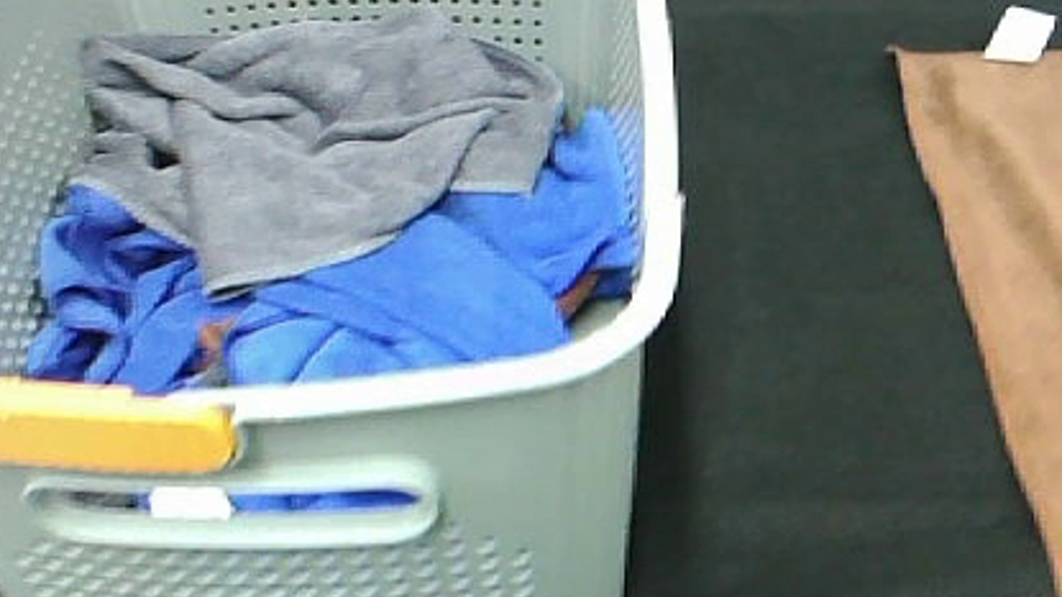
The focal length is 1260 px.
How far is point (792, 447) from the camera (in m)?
0.554
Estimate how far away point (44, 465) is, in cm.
34.6
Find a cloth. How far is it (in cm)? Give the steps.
Position in the image: (285, 147)
Opposite edges: (82, 173), (553, 128)
Size in the image = sqrt((553 - 82)^2 + (173 - 128)^2) = 473 px
Actual size: about 22.1 cm
Depth = focal length * actual size / size in the image = 1260 * 22.1 / 473 = 58.9 cm
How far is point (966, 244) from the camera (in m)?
0.625
